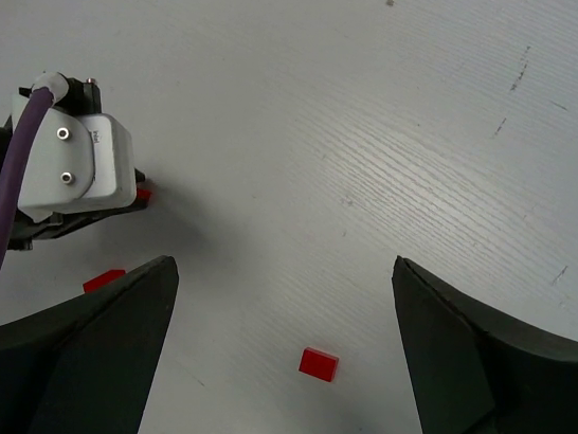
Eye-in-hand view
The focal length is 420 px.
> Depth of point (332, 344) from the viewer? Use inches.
I'd estimate 11.5 inches.
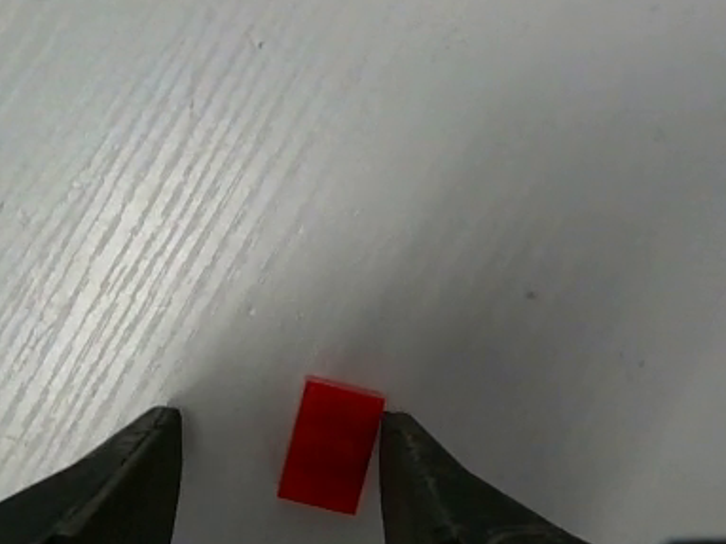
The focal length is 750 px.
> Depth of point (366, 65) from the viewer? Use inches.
I'd estimate 5.9 inches.
